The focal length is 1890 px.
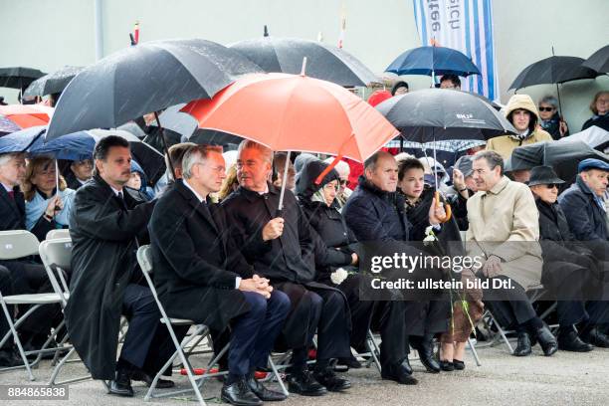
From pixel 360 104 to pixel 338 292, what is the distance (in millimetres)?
1650

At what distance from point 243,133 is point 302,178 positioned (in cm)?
301

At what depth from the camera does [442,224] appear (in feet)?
49.8

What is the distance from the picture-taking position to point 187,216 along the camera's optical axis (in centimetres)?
1203

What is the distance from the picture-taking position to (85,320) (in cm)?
1239

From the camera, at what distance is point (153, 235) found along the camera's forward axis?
12006mm

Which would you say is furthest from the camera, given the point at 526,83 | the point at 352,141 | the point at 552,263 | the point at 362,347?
the point at 526,83

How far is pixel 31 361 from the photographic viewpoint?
14.9 meters

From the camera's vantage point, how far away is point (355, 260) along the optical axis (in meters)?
14.3

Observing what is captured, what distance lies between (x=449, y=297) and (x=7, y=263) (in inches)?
136

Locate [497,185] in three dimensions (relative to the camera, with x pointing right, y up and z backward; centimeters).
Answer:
(171, 15, -1673)

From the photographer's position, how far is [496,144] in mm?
20554

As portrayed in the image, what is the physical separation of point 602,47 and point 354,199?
908 centimetres

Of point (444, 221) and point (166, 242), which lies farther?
point (444, 221)

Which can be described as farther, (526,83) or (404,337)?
(526,83)

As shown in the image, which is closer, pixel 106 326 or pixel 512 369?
pixel 106 326

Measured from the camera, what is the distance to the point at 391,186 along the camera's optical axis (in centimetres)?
1448

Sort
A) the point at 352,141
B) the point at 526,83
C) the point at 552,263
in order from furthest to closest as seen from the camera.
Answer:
1. the point at 526,83
2. the point at 552,263
3. the point at 352,141

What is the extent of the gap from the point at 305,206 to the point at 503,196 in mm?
3094

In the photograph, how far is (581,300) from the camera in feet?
55.5

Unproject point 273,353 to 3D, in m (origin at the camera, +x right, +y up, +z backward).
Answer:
(-0.24, -1.18, -14.74)

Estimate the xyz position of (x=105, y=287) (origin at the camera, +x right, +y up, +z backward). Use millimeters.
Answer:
(-1301, -551, -12382)

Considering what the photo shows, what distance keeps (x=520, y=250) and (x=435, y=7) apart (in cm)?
708
